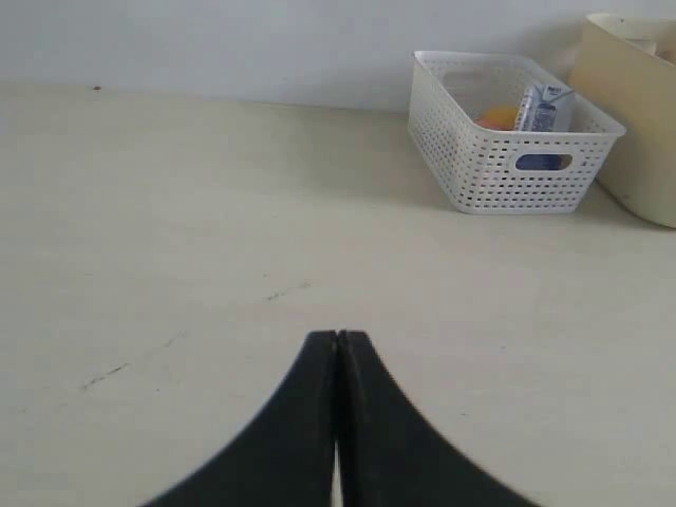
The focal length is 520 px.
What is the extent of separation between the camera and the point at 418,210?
1.603 feet

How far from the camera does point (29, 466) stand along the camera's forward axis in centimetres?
26.1

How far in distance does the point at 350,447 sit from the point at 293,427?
0.048ft

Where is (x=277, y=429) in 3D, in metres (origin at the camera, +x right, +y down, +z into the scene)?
(-0.009, 0.029, 0.076)

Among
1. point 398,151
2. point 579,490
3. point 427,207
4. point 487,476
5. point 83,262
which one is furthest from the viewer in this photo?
point 398,151

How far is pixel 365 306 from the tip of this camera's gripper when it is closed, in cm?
25.7

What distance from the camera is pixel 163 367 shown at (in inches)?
12.48

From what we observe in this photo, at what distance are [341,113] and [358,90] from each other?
3.6cm

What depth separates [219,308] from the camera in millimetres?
361

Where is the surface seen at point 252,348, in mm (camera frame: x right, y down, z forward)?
(-53, 76, 335)

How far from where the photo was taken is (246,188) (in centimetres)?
49.1

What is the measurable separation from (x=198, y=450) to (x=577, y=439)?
0.698 ft

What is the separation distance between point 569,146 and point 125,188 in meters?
0.396

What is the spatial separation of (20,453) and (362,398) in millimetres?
259

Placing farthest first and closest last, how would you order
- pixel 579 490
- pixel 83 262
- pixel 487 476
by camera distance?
pixel 83 262, pixel 579 490, pixel 487 476

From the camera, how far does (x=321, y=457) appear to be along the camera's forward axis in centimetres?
7.0

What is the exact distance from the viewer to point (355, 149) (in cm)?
57.9

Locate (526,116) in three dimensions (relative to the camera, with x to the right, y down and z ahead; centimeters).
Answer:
(18.3, -10.9, 50.3)

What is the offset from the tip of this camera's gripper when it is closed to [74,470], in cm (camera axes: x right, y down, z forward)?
(-13.2, 8.8, 14.2)

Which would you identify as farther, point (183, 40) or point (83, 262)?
point (183, 40)

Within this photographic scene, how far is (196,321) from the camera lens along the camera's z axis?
1.145 ft

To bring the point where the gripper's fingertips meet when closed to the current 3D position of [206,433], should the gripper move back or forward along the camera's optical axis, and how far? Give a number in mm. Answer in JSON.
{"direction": "forward", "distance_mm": 165}

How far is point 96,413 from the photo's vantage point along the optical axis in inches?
11.35

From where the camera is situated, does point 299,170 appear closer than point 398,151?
Yes

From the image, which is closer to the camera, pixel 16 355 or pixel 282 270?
pixel 16 355

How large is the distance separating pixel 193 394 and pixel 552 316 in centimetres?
25.8

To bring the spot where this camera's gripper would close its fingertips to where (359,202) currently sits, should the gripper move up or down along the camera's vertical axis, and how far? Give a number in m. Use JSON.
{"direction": "up", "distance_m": 0.058}
